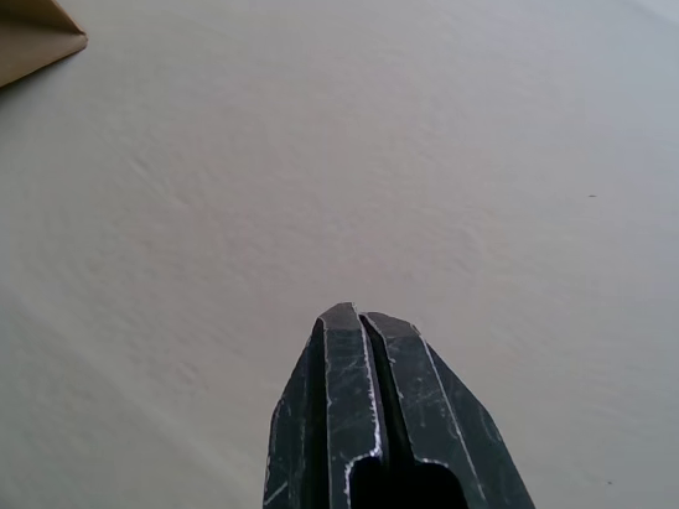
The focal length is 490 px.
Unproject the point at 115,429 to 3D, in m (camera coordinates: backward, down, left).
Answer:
(-0.140, 0.052, 0.066)

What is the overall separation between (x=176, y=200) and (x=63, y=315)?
5.2 cm

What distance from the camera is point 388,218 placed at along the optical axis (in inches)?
6.71

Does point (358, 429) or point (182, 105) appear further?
point (182, 105)

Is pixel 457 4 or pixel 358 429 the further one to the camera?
pixel 457 4

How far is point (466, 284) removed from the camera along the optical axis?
163mm

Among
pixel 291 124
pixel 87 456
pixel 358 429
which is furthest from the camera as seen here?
pixel 291 124

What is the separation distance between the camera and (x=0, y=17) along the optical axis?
19.3cm

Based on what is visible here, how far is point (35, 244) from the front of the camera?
16.0cm

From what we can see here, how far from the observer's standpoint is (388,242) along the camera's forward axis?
167 mm

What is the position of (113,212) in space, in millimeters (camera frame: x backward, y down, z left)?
(-166, -15, 78)

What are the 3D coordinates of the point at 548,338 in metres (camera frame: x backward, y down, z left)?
(-0.157, 0.027, -0.066)

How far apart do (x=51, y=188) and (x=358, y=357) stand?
147mm

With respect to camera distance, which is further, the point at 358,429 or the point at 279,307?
the point at 279,307

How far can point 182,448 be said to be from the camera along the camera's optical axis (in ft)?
0.45

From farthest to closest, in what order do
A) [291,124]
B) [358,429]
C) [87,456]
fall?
[291,124], [87,456], [358,429]

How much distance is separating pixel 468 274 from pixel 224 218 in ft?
0.28

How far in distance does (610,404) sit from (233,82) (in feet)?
0.56

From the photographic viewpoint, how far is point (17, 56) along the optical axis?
0.19 m

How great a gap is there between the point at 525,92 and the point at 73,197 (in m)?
0.17

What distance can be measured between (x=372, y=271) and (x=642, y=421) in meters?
0.09

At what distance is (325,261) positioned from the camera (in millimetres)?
163

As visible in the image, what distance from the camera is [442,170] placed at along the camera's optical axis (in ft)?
0.59
